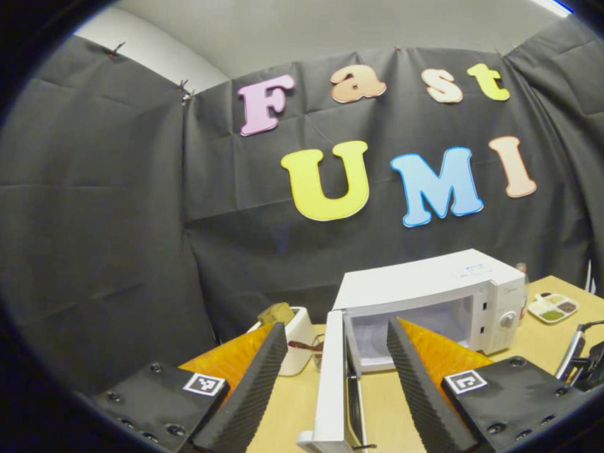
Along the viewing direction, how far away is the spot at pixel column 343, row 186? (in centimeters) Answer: Depth: 86.5 cm.
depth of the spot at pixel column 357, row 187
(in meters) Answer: About 0.850 m from the camera.
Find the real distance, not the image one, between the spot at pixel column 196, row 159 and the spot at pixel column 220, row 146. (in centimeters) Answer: roughly 13.0 cm
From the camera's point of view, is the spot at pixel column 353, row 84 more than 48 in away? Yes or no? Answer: no
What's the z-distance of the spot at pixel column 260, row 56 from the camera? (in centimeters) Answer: Depth: 149.9 cm.
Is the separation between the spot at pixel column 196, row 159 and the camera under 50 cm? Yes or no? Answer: no
